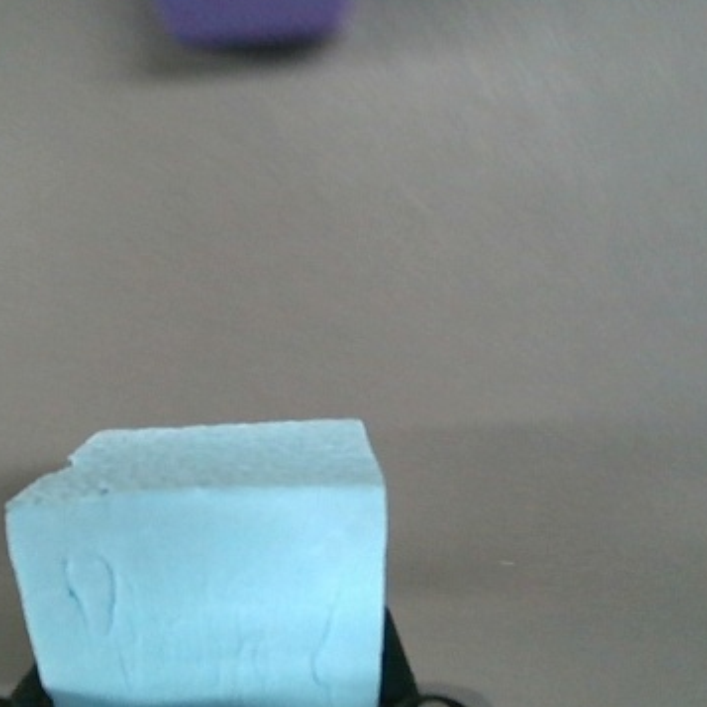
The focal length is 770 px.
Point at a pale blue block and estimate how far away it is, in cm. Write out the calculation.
Location: (201, 565)
Edge pixels: (33, 650), (382, 636)
Span in pixels = √((382 - 33)² + (650 - 636)²) = 349 px
Physical span ≈ 5.6 cm
Distance from the camera = focal length · physical span / span in pixels = 770 · 5.6 / 349 = 12.4 cm
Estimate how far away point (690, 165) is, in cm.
27.9
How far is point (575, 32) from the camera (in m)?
0.273
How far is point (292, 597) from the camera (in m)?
0.120
